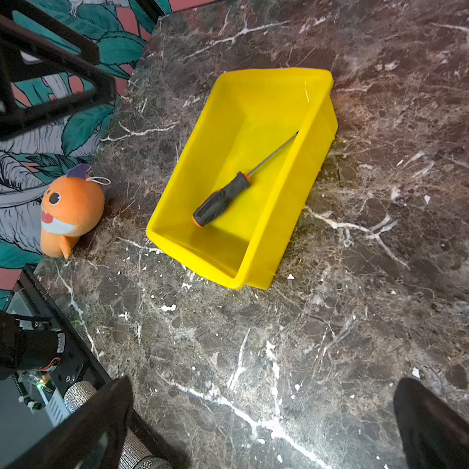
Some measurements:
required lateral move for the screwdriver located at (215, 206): Left.
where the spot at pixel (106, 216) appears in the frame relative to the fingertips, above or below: Above.
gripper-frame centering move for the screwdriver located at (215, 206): Left 59 millimeters, down 37 millimeters.
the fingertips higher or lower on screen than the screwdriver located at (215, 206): Lower.
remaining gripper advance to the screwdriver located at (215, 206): 289 millimeters.
